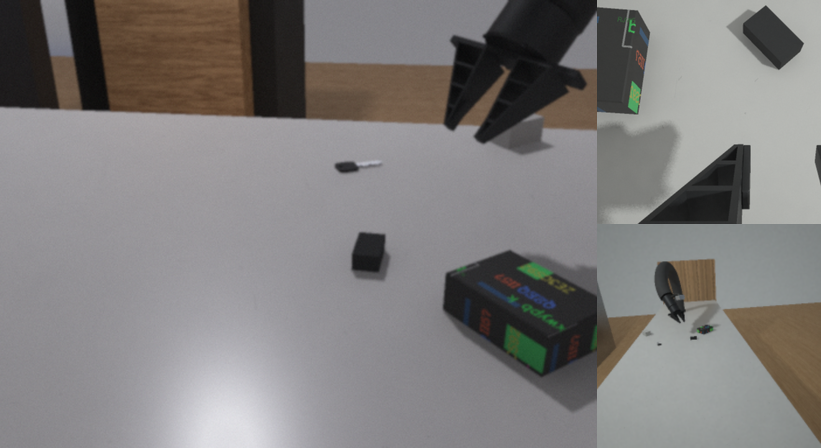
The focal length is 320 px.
- In a straight line, how far is the box near column 600, row 58 from the fingertips in inches? Tell me briefly.
- About 4.6 inches from the box near column 600, row 58.
- How long is a straight line from the fingertips to the block near column 772, row 37 in inches? Answer in a sentence.
- I estimate 4.0 inches.
